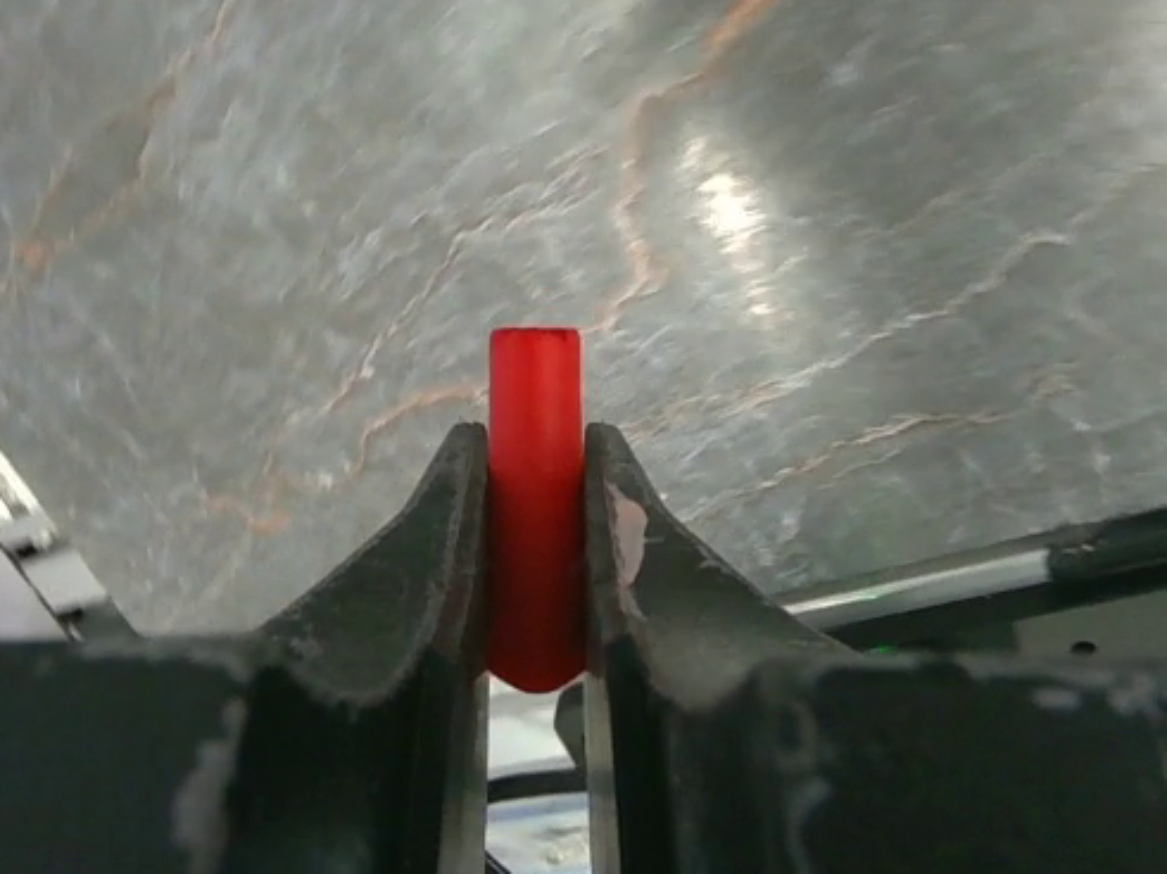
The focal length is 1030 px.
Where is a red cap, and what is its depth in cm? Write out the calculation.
Location: (535, 419)
Opposite edges: (537, 326), (537, 692)
Size in the image = 692 - 326 = 366 px
Real size: about 4.2 cm
Depth = focal length * real size / size in the image = 1030 * 4.2 / 366 = 11.8 cm
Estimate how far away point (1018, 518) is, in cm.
26.4
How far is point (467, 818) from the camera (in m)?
0.09
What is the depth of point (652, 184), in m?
0.24
